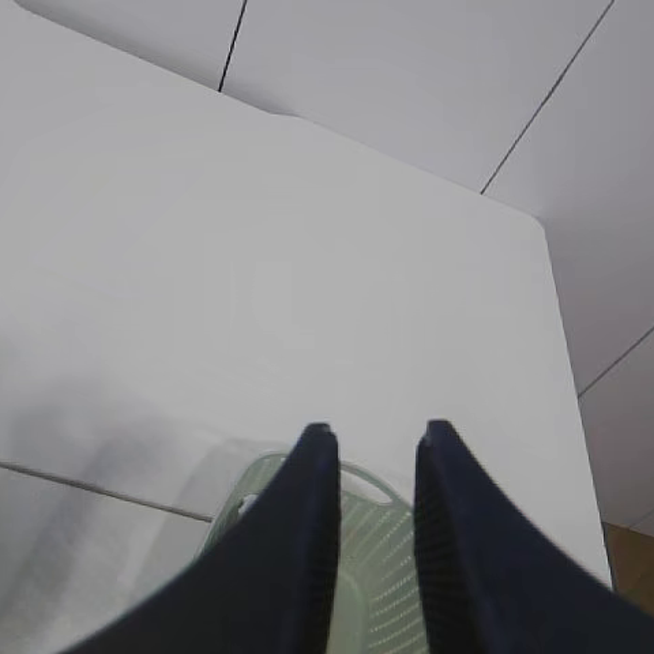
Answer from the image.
How would you describe where the pale green woven basket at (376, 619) is, relative to the fingers, on all three gripper axes in cm? Roughly is fine. Answer in a sentence. It's 0 cm to the right, 34 cm down and 25 cm forward.
